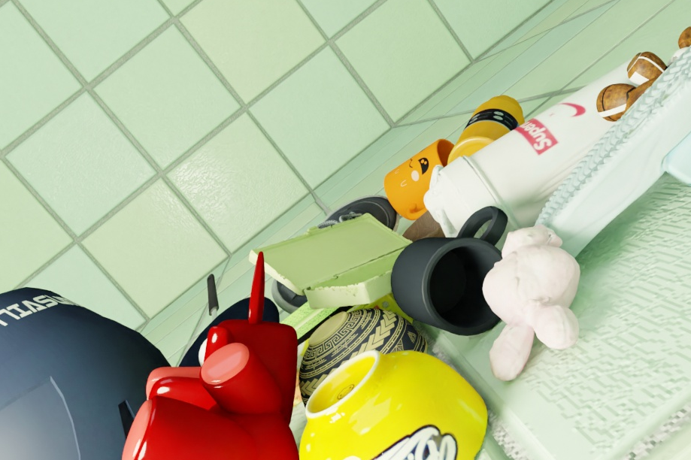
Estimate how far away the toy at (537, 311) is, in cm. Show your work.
Opposite edges: (509, 232), (523, 369)
Real size parallel to the image plane ≈ 8.8 cm
Size in pixels = √((523 − 509)² + (369 − 232)²) = 138 px
Focal length ≈ 690 px
Depth = focal length × real size ÷ size in pixels = 690 × 8.8 ÷ 138 = 44.0 cm
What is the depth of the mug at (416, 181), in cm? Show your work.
Opposite edges: (442, 138), (407, 219)
Real size parallel to the image plane ≈ 12.0 cm
Size in pixels = √((442 − 407)² + (219 − 138)²) = 88 px
Depth = focal length × real size ÷ size in pixels = 690 × 12.0 ÷ 88 = 94.1 cm
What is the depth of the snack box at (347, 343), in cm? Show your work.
Opposite edges: (295, 401), (426, 344)
Real size parallel to the image plane ≈ 13.4 cm
Size in pixels = √((426 − 295)² + (401 − 344)²) = 143 px
Depth = focal length × real size ÷ size in pixels = 690 × 13.4 ÷ 143 = 64.7 cm
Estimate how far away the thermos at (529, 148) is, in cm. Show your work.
Opposite edges: (424, 197), (629, 82)
Real size parallel to the image plane ≈ 20.7 cm
Size in pixels = √((629 − 424)² + (197 − 82)²) = 235 px
Depth = focal length × real size ÷ size in pixels = 690 × 20.7 ÷ 235 = 60.8 cm
